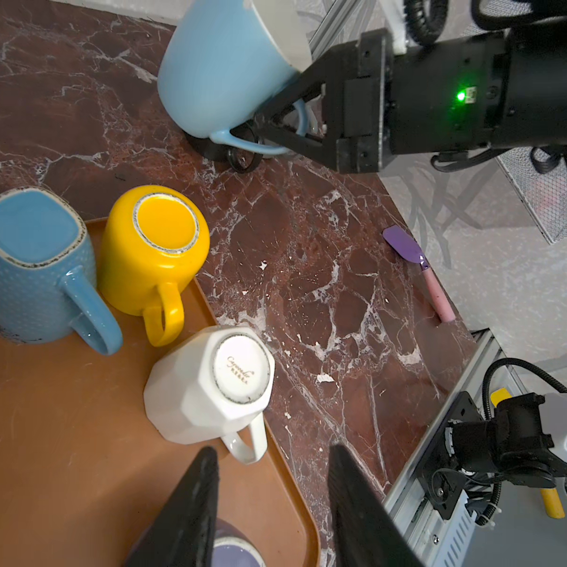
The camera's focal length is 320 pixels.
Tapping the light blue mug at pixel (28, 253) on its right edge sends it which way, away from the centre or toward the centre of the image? Away from the centre.
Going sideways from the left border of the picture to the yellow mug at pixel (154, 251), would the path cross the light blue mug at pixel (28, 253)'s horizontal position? Yes.
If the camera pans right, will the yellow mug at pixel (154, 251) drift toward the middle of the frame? No.
